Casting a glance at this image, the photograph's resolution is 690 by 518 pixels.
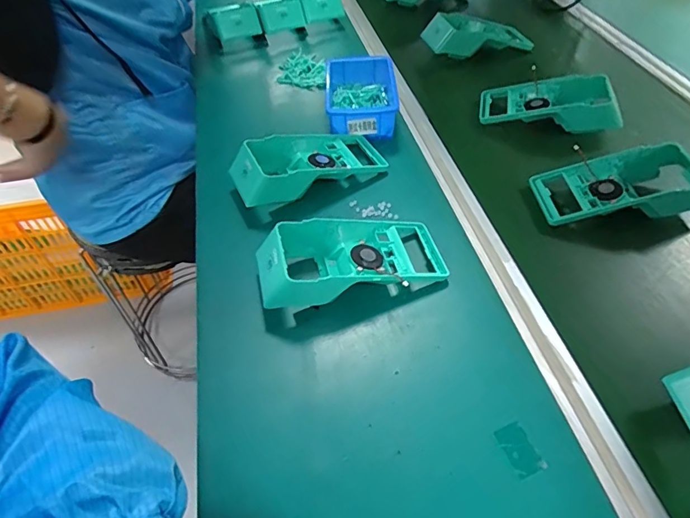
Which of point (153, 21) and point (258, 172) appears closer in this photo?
point (258, 172)

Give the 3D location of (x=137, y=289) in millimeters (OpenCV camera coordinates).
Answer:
(-602, 89, 1299)

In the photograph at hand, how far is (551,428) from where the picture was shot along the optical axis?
1.203ft

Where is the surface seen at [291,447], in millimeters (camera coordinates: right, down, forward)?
(-43, 153, 361)

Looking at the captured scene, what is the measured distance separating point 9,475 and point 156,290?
111.5 cm

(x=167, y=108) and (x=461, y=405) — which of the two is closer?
(x=461, y=405)

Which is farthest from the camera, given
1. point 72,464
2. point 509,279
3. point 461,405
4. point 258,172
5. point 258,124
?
point 258,124

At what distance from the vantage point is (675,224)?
0.520 m

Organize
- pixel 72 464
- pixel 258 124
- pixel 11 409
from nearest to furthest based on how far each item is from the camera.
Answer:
pixel 72 464 → pixel 11 409 → pixel 258 124

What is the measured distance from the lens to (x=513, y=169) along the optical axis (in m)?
0.766

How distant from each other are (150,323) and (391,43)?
1.067m

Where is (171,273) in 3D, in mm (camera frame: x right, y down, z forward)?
(-498, 41, 1284)

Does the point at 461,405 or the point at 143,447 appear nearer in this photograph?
the point at 143,447

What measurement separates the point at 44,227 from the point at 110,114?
593mm

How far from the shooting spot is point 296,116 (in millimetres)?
792

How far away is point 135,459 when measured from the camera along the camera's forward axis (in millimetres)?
289

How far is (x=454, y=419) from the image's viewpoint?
375mm

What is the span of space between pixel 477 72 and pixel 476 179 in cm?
20.0

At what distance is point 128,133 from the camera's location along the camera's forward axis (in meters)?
0.680

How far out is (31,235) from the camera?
3.632 ft

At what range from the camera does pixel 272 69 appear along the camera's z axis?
2.667 feet

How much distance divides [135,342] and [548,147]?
1084 mm

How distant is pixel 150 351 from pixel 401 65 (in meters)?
0.925
